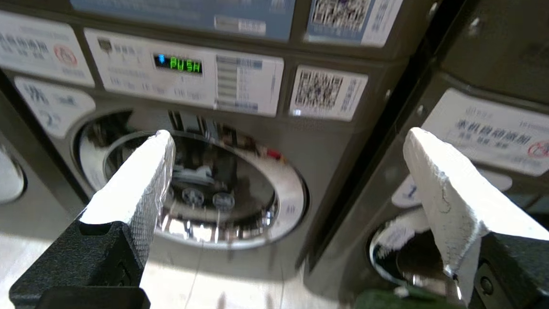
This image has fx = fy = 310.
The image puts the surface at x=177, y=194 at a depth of 760 mm.
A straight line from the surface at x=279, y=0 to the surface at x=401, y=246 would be 625 mm long.
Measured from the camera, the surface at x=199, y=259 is 1070 mm away.
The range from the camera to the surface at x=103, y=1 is 375 mm.
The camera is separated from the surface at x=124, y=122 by 570 mm.
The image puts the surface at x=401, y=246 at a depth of 742 mm.
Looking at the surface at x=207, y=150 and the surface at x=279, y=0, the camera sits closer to the surface at x=279, y=0.
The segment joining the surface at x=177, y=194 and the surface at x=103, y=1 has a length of 482 mm.
